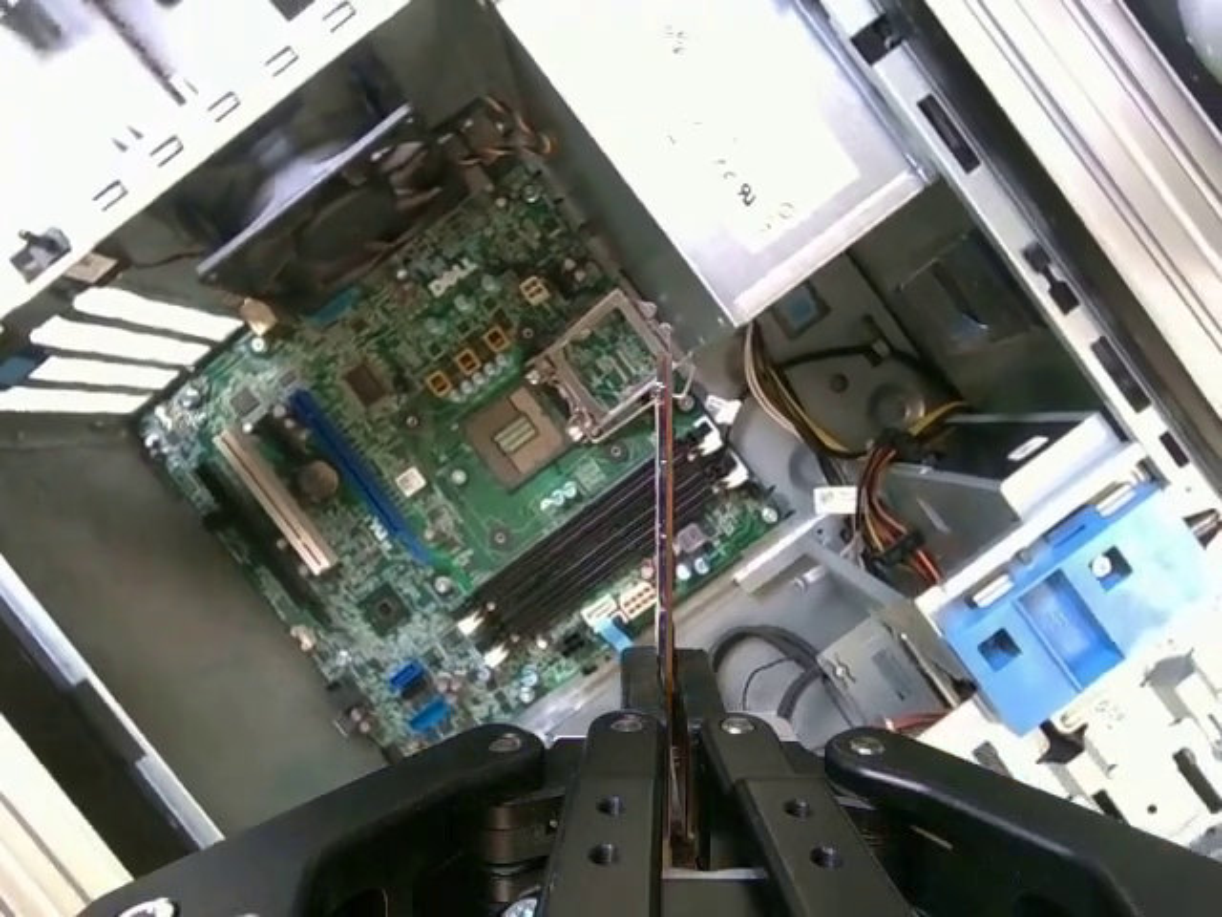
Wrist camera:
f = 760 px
**Is the blue drive bracket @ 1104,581 lost if only the left half of the frame is kept?**
yes

**Does the blue drive bracket fall inside the right half of the frame?**
yes

**If the motherboard @ 417,459 were nudged away from the picture's centre line, which way would it travel, right or left?**
left

